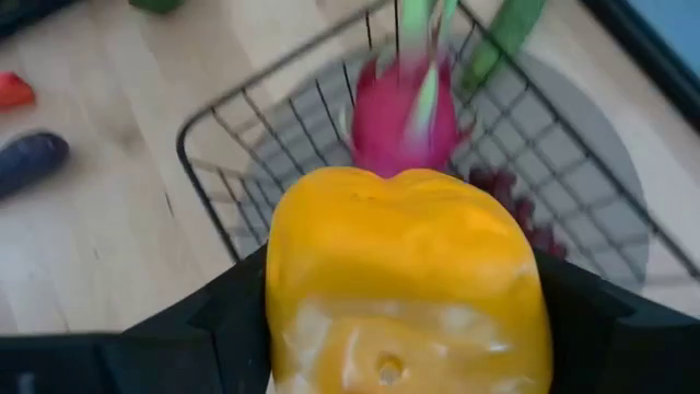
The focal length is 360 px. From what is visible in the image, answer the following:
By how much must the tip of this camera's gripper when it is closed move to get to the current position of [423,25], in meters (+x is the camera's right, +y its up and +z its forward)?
(0.043, 0.138, 0.137)

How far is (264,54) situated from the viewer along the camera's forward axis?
0.390 metres

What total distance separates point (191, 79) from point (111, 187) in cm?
14.3

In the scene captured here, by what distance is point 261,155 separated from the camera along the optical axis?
0.363 metres

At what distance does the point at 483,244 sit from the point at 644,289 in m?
0.335

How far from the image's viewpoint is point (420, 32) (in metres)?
0.247

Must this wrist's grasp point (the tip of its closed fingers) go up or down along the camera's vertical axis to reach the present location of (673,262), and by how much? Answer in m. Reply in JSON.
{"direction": "down", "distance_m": 0.039}

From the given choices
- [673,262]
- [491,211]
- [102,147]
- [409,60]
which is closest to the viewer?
[491,211]

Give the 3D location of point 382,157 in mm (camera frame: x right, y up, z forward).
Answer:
(27, 31, 276)

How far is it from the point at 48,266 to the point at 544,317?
445mm

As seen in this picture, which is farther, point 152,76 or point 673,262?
point 152,76

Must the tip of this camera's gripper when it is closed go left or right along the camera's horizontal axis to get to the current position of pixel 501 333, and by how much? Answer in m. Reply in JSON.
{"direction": "right", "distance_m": 0.020}

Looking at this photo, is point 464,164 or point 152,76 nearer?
point 464,164

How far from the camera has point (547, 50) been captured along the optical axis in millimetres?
363

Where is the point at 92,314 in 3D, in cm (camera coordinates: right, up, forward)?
(-24.7, -11.4, 34.0)

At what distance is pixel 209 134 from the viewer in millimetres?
372

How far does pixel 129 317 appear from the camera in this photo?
0.336m

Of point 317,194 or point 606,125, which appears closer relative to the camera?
point 317,194

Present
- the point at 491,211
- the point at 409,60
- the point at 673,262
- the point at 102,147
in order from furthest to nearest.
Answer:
the point at 102,147, the point at 673,262, the point at 409,60, the point at 491,211

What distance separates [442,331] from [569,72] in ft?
1.260

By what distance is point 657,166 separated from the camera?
328 millimetres

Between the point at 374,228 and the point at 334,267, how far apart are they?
1.2 cm

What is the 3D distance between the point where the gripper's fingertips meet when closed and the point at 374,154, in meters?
0.177

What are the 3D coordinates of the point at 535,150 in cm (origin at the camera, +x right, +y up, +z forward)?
(18.2, 4.5, 34.0)

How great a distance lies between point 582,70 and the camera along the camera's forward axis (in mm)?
355

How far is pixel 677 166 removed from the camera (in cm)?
32.7

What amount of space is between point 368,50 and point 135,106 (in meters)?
0.262
